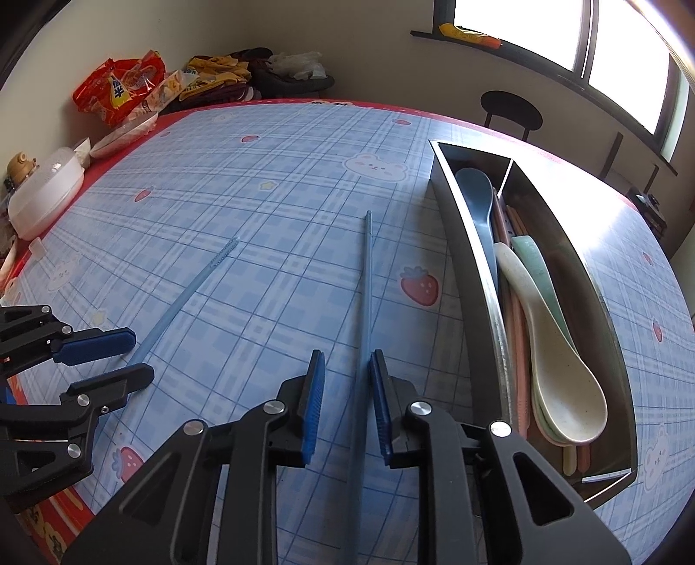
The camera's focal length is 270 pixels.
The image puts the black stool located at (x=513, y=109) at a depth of 658 mm.
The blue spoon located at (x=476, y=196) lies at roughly 197 mm from the camera.
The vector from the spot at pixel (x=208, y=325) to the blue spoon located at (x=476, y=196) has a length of 223 mm.
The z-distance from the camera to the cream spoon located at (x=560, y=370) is 100 mm.
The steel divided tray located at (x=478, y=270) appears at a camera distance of 118 mm.
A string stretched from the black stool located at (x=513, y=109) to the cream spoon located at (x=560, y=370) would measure 1017 mm.
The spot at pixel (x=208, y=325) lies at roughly 144 mm from the camera.
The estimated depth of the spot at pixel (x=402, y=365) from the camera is 132 mm.
